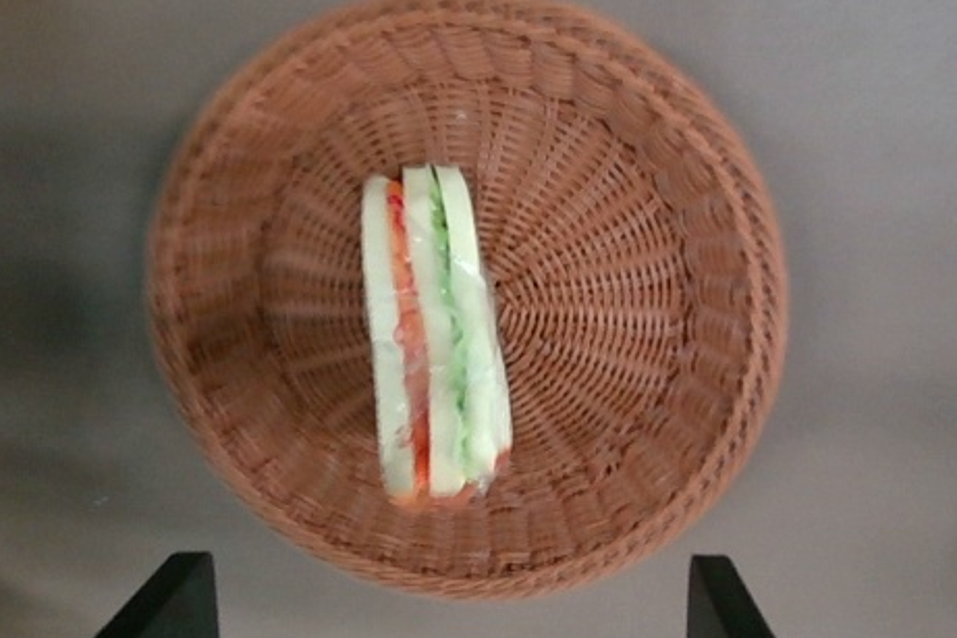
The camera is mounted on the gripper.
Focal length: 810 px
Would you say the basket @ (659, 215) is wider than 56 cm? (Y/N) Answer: N.
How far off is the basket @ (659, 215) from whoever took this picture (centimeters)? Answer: Its depth is about 39.1 cm.
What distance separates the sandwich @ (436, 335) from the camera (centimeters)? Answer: About 33.4 cm.
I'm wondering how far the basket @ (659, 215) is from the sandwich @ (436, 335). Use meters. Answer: About 0.130 m apart.
